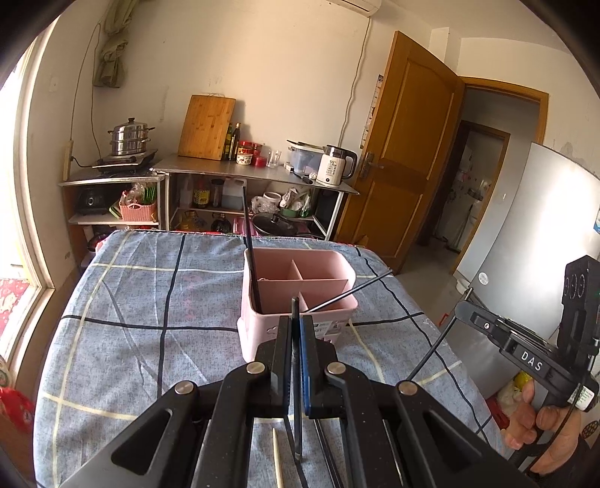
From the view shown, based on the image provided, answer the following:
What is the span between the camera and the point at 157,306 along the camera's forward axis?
1.114 feet

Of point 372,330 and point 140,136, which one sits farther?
point 140,136

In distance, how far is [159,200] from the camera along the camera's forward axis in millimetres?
1044

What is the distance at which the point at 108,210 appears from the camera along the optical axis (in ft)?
3.31

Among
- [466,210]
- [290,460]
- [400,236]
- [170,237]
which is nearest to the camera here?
[290,460]

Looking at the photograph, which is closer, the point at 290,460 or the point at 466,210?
the point at 290,460

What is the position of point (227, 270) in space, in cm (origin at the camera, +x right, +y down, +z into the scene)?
(-14.8, 1.5, 47.3)

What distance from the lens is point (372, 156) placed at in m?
1.34

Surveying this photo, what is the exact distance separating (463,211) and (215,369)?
13.564ft

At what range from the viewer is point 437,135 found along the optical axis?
132.3 cm

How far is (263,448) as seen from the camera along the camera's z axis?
0.21 m

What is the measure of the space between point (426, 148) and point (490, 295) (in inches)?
46.96

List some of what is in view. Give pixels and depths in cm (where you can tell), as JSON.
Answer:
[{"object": "door", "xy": [405, 150], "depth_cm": 135.5}, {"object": "black chopstick", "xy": [297, 432]}, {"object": "blue plaid cloth", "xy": [150, 300], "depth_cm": 34.4}, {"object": "pink divided caddy", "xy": [300, 287], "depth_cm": 31.0}]

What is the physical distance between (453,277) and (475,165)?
192.3 cm

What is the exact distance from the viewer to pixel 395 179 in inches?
58.13

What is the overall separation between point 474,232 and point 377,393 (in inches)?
120.18

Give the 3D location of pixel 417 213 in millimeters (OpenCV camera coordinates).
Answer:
(1011, -416, 1719)

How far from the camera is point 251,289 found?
0.918 feet
